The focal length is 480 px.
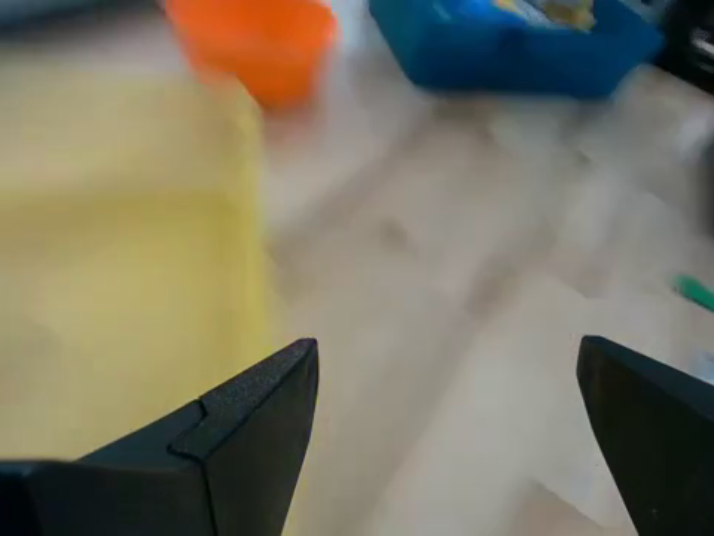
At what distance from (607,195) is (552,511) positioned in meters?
0.258

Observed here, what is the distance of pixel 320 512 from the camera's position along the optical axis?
19.5 centimetres

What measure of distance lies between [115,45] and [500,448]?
37.8cm

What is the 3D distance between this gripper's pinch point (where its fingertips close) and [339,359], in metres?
0.138

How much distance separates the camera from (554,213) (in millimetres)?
341

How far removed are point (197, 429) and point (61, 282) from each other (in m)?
0.212

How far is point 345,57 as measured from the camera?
1.395ft

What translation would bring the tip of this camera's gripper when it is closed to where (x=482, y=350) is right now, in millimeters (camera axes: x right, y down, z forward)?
(47, 25, 149)

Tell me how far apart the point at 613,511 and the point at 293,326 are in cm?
17.7

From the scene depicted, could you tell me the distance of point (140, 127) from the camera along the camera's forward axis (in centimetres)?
25.9

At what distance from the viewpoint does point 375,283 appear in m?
0.273

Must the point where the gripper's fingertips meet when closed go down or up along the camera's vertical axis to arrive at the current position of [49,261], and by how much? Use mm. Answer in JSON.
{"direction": "up", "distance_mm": 23}

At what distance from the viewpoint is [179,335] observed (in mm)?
235

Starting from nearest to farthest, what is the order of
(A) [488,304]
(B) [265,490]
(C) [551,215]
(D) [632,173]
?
1. (B) [265,490]
2. (A) [488,304]
3. (C) [551,215]
4. (D) [632,173]

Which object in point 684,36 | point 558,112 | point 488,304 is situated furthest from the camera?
point 684,36

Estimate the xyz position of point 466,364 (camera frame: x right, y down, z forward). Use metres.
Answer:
(0.058, 0.051, 0.249)

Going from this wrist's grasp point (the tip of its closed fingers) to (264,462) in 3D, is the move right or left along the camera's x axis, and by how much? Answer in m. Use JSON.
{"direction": "left", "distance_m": 0.036}

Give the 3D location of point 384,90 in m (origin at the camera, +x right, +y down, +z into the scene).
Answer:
(0.024, -0.148, 0.402)

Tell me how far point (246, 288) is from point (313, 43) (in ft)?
0.626

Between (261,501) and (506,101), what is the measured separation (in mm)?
429

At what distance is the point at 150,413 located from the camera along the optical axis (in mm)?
211

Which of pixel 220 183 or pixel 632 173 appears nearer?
pixel 220 183

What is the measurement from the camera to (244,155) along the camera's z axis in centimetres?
26.4

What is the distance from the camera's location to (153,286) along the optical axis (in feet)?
0.819

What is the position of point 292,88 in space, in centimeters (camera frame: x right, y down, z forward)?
(-4.4, -12.6, 34.7)

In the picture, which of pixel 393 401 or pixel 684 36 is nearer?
pixel 393 401

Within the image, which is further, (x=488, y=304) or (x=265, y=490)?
(x=488, y=304)
